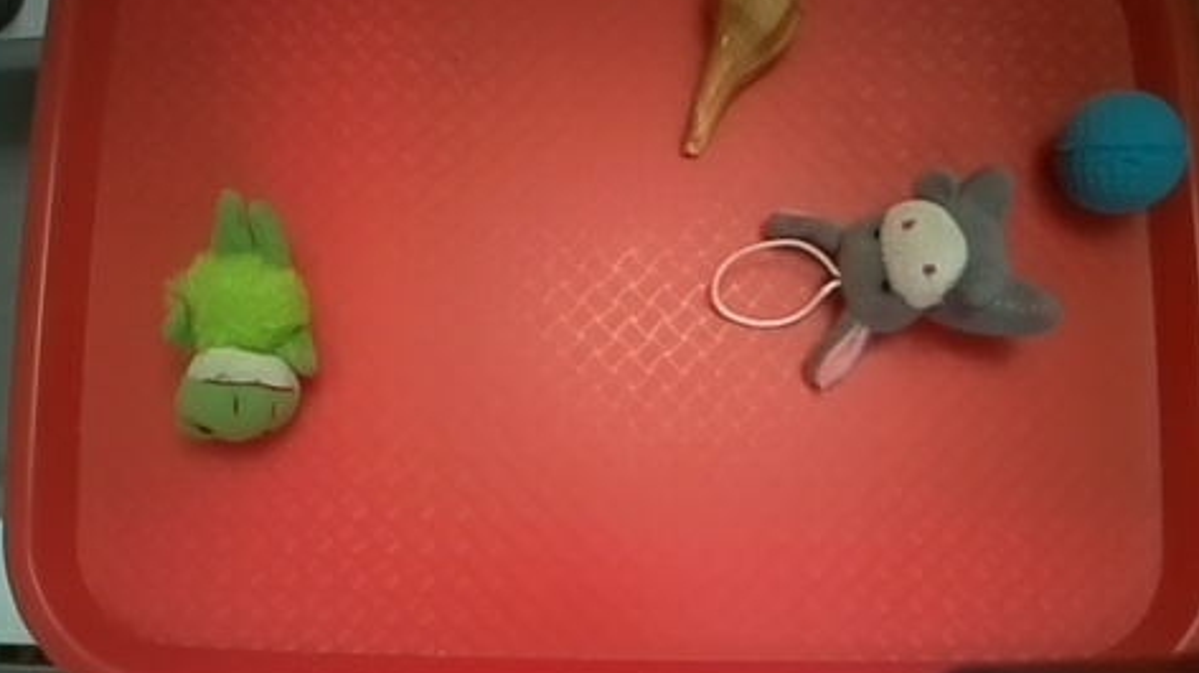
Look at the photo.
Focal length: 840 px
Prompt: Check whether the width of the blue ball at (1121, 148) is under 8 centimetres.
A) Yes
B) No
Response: A

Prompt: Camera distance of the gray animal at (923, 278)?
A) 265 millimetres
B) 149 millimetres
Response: A

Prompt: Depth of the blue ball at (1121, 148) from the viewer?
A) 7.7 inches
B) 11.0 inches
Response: B

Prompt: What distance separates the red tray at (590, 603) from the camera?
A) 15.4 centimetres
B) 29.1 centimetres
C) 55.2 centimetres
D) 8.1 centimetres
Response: B

